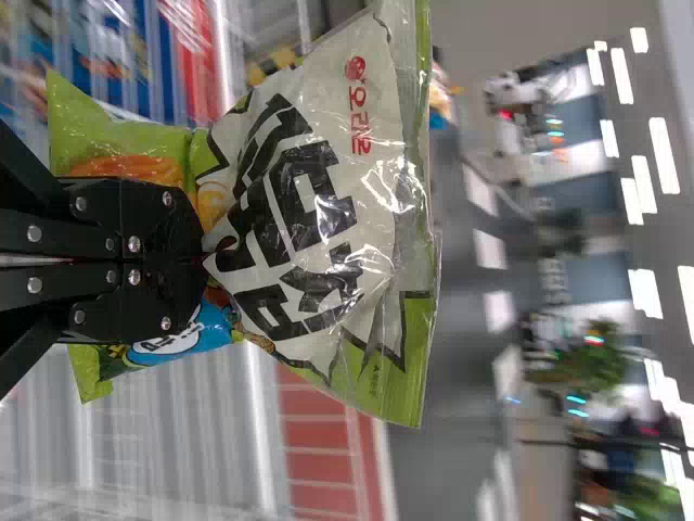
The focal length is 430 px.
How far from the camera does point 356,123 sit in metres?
0.159

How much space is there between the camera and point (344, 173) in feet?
0.520

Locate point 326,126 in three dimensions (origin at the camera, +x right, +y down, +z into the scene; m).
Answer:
(-0.009, -0.050, 0.160)

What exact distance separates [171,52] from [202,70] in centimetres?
3.0

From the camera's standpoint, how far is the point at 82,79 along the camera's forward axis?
0.352m

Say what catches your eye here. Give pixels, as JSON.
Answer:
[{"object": "green bag", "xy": [315, 217]}]

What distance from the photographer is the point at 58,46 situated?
35.3 cm

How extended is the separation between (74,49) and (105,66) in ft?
0.082

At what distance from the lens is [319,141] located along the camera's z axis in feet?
0.526

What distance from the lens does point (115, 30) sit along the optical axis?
1.208 ft

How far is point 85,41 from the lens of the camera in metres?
0.354

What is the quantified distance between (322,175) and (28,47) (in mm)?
360

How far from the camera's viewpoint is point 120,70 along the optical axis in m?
0.369

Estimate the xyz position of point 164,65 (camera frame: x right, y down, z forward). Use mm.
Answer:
(-174, -179, 393)

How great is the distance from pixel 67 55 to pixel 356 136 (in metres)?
0.331
